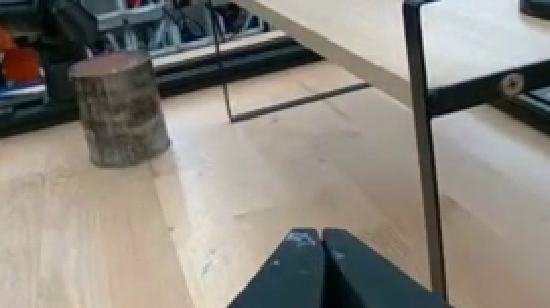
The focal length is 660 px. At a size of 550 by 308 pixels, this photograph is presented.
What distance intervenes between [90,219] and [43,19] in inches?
10.28

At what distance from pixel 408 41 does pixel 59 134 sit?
0.545 metres

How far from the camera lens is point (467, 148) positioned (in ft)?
1.725

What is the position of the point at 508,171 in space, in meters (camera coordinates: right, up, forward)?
(0.169, -0.012, 0.481)

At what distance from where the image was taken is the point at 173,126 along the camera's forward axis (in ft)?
2.193

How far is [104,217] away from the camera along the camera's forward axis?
0.510 metres

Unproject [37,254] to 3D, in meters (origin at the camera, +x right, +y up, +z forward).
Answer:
(-0.174, -0.073, 0.472)

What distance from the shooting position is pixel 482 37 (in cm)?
29.3

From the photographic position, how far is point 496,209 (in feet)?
1.429

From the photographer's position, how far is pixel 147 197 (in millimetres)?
532

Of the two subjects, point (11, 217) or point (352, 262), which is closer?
point (352, 262)

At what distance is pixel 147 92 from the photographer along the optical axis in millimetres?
582

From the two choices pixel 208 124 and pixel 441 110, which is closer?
pixel 441 110

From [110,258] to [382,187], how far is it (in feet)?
0.666

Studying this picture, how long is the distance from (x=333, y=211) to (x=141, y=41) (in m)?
2.031

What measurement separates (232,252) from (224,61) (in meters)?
0.392

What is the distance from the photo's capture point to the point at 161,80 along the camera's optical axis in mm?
753

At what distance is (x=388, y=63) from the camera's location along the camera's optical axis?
278 millimetres

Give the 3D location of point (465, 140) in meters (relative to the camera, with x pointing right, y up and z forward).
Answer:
(0.155, 0.011, 0.538)

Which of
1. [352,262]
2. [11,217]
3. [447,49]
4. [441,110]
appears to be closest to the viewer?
[352,262]

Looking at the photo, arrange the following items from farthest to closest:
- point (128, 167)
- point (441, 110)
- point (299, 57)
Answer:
1. point (299, 57)
2. point (128, 167)
3. point (441, 110)

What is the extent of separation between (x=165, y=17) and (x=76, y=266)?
2.006 meters
